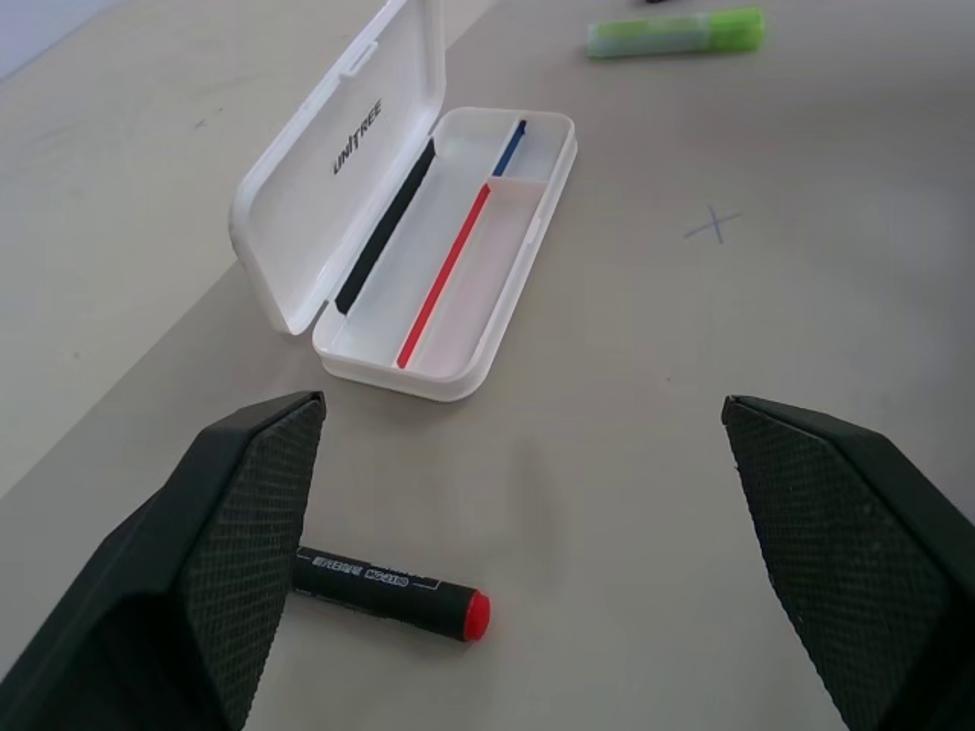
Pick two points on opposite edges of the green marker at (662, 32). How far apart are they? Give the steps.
True span: about 10.4 cm
Edge pixels: (589, 36), (764, 28)
Apparent span = sqrt((764 - 589)^2 + (36 - 28)^2) = 175 px
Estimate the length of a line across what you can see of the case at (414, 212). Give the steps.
True span: about 11.6 cm
Edge pixels: (297, 113), (517, 299)
Apparent span = sqrt((517 - 297)^2 + (299 - 113)^2) = 288 px
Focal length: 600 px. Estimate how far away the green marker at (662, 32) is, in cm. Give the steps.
Depth = focal length * true span / apparent span = 600 * 10.4 / 175 = 35.7 cm
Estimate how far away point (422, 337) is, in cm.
27.4
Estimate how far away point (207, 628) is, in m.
0.061
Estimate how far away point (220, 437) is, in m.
0.074
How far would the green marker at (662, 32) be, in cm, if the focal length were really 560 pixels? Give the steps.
Depth = focal length * true span / apparent span = 560 * 10.4 / 175 = 33.3 cm
